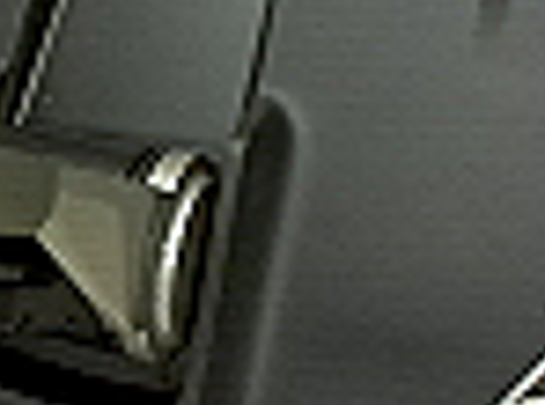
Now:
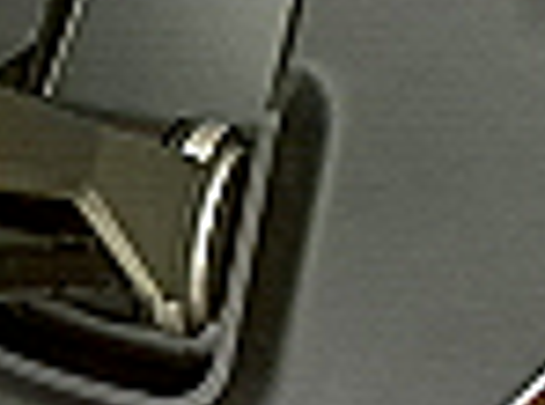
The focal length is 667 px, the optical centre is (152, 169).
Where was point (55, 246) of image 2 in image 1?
[24, 276]
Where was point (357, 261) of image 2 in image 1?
[324, 287]
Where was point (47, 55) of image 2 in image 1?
[18, 86]
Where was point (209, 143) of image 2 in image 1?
[173, 176]
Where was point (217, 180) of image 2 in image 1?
[180, 214]
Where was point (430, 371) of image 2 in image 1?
[398, 396]
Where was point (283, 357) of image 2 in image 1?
[254, 384]
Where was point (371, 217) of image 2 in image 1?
[338, 243]
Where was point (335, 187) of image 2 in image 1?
[302, 214]
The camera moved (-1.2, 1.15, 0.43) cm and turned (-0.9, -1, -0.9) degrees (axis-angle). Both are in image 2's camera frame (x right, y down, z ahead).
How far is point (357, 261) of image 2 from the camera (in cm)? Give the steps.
Same point in image 1: (324, 287)
Lens distortion: small
Corrected for the turn = (324, 287) rotated by (0.9, 1, 0.9) degrees = (334, 280)
Parallax in x = 334 - 357 = -23 px
Pixels from centre = 334 - 152 = 182 px
Depth = (focal length · move right - pixels from centre · move ahead) / parallax = (667 · (-1.2) - 182 · 0.43) / (-23) = (-800.4 - 78.26) / (-23) = -878.66 / (-23) = 38.2 cm
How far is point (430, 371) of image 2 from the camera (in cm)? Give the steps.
Same point in image 1: (398, 396)
Lens distortion: small
Corrected for the turn = (398, 396) rotated by (0.9, 1, 0.9) degrees = (406, 390)
Parallax in x = 406 - 430 = -24 px
Pixels from centre = 406 - 152 = 254 px
Depth = (focal length · move right - pixels from centre · move ahead) / parallax = (667 · (-1.2) - 254 · 0.43) / (-24) = (-800.4 - 109.22) / (-24) = -909.62 / (-24) = 37.9 cm
